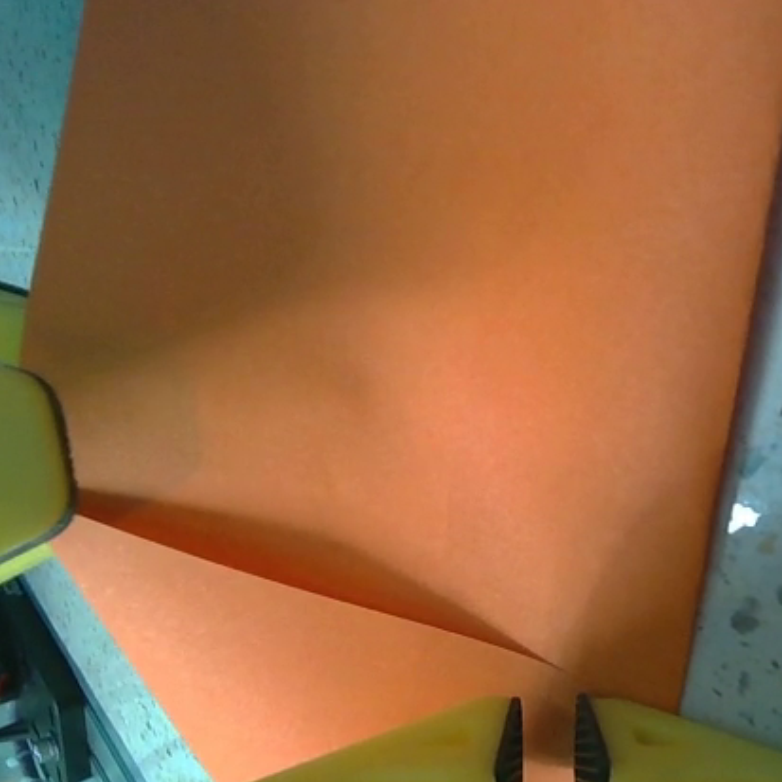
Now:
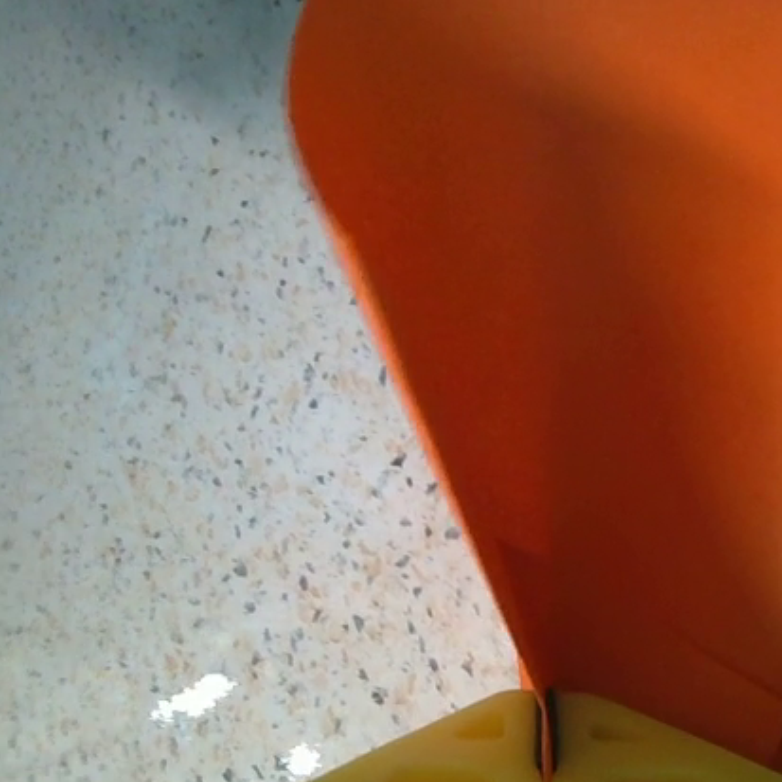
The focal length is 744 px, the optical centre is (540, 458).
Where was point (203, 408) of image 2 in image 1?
hidden
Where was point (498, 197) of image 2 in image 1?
[289, 205]
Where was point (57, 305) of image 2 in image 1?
hidden
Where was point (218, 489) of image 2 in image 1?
hidden
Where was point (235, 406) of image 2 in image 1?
hidden
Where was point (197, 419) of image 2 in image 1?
hidden
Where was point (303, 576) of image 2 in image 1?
hidden
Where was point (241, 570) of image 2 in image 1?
hidden
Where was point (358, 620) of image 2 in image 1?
hidden
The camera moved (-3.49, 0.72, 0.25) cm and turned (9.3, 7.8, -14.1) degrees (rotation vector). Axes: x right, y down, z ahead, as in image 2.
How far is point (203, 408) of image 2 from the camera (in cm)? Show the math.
Same point in image 1: hidden, so can't triangulate
Depth ≈ 16.1 cm
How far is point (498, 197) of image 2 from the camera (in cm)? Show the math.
Same point in image 1: (289, 205)
Lens distortion: small
Without the rotation = (289, 205) rotated by (-9.3, -7.8, 14.1) degrees = (243, 259)
Parallax in x = 243 − 498 = -255 px
Pixels from centre = 243 − 540 = -297 px
Depth = (focal length × move right − pixels from centre × move ahead) ÷ parallax = (744 × (-3.49) − (-297) × 0.25) ÷ (-255) = (-2596.56 − (-74.25)) ÷ (-255) = -2522.31 ÷ (-255) = 9.9 cm
